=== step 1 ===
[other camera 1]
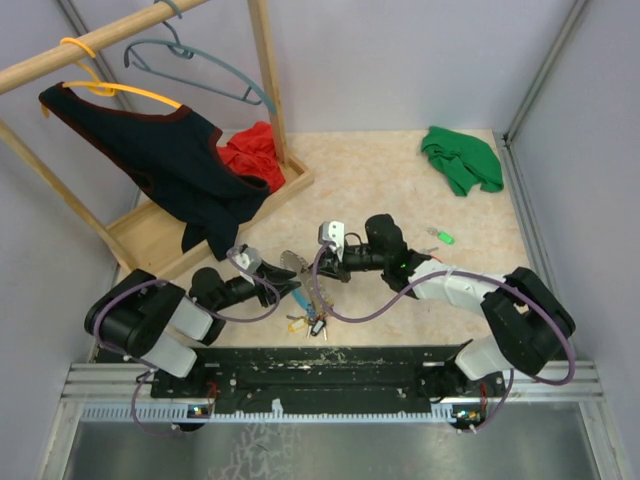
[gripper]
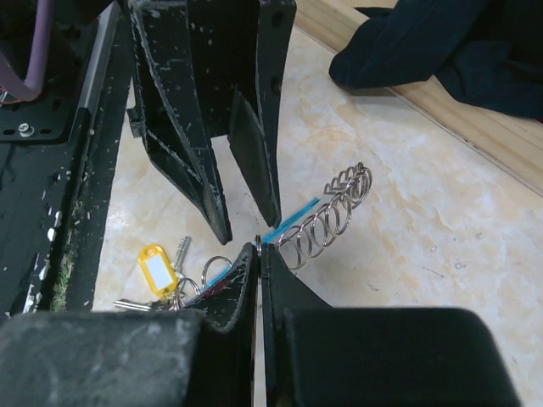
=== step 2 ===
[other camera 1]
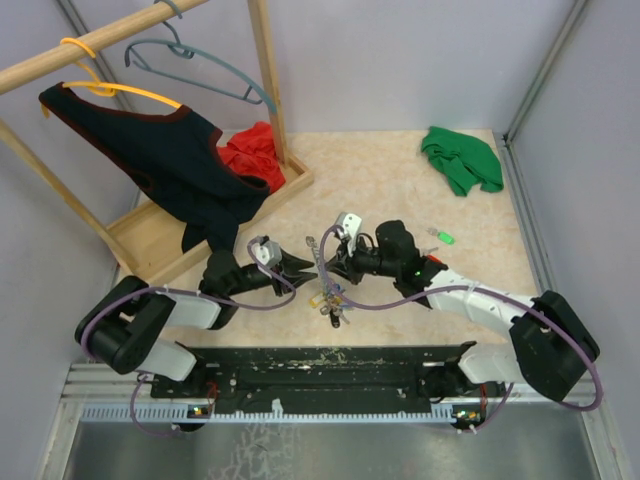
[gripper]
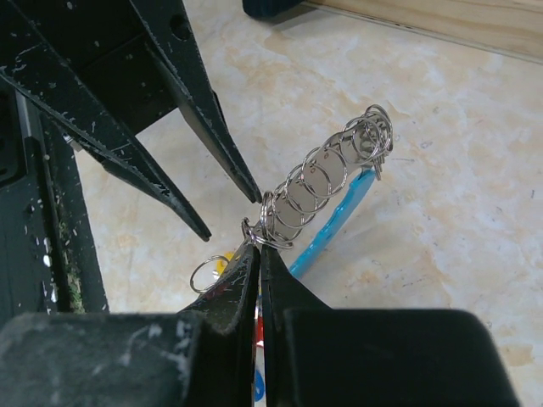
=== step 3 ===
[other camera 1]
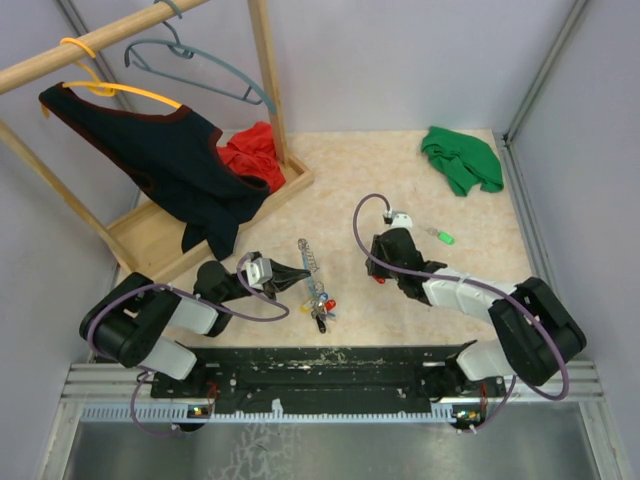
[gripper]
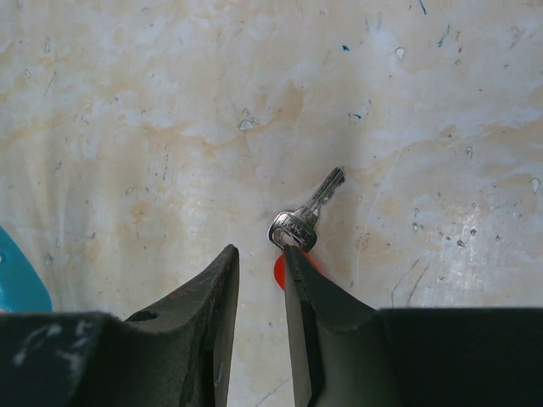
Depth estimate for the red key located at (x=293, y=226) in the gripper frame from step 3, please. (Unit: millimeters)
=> 176
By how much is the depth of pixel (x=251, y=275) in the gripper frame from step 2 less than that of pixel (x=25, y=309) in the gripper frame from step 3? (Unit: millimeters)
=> 94
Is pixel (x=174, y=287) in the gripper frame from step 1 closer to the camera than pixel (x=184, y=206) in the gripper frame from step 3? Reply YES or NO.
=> NO
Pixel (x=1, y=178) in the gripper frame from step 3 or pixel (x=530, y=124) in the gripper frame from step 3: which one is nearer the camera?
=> pixel (x=530, y=124) in the gripper frame from step 3
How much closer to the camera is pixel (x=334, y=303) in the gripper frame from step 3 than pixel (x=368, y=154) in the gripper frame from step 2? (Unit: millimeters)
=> 78
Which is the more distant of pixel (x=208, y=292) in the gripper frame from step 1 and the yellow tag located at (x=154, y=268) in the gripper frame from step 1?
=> yellow tag located at (x=154, y=268) in the gripper frame from step 1
